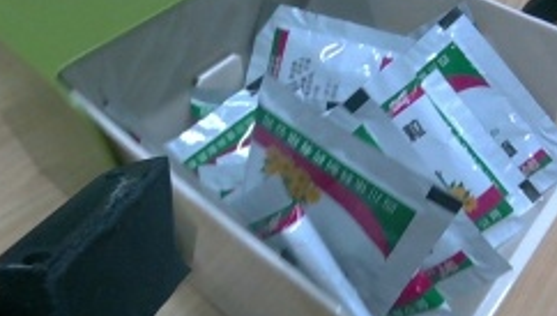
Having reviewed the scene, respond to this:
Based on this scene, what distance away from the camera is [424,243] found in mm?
142

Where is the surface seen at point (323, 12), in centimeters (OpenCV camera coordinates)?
(2.3, -7.2, 24.8)

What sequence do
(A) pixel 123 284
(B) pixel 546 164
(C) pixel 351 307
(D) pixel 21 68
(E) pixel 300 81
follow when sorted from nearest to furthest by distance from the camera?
(A) pixel 123 284, (C) pixel 351 307, (D) pixel 21 68, (B) pixel 546 164, (E) pixel 300 81

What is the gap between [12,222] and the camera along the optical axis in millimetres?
279

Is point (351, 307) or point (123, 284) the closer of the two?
point (123, 284)

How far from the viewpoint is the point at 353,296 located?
0.146 m

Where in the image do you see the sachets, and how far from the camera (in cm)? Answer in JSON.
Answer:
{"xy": [369, 164], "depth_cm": 14.4}

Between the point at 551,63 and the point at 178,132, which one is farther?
the point at 178,132

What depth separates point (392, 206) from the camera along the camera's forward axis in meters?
0.143

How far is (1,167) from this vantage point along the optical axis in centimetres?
30.7

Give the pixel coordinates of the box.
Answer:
[295,310]

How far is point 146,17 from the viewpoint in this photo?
170 mm

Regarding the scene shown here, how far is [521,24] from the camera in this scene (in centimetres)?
17.6

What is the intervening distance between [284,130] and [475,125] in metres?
0.081

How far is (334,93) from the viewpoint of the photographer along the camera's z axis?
0.714ft

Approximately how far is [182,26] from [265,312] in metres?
0.112

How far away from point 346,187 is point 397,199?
16 millimetres

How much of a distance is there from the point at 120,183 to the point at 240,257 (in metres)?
0.060

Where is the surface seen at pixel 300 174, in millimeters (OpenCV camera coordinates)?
(7, 5, 158)
